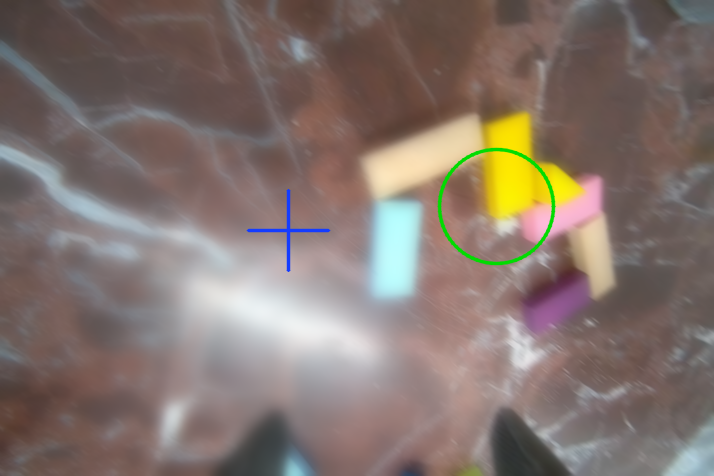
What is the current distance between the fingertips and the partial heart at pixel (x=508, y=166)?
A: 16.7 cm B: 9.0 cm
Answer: A
